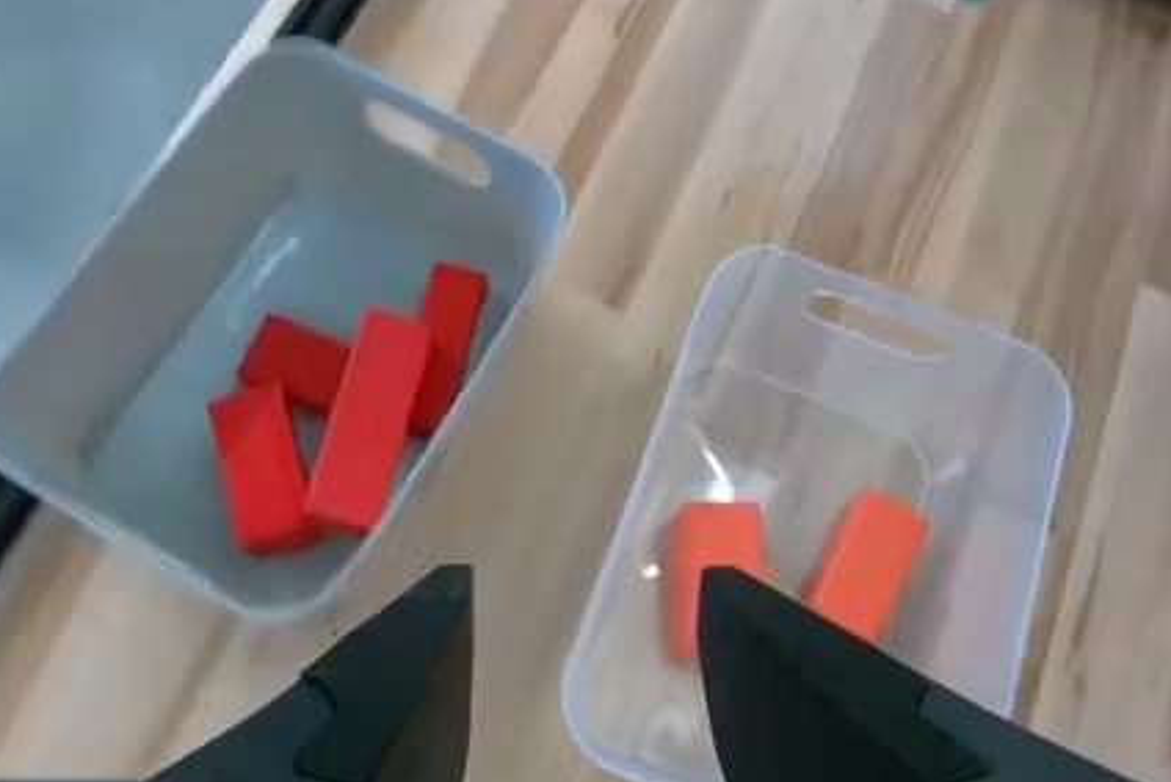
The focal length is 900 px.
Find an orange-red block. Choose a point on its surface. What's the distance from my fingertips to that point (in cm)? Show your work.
Where the fingertips would meet: pixel (603, 612), depth ~ 11.0 cm
Orange-red block: pixel (382, 379), depth ~ 34.9 cm
Ahead = object depth - fingertip depth = 34.9 - 11.0 = 23.9 cm
Right of the fingertips ~ -6.4 cm
Down from the fingertips ~ -4.9 cm
Total distance = sqrt(ahead**2 + right**2 + down**2) = sqrt(23.9**2 + (-6.4)**2 + (-4.9)**2) = 25.2 cm
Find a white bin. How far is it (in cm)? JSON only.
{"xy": [296, 216], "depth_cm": 40.3}
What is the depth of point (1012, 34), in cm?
46.9
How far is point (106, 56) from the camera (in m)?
1.346
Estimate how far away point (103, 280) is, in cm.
32.3
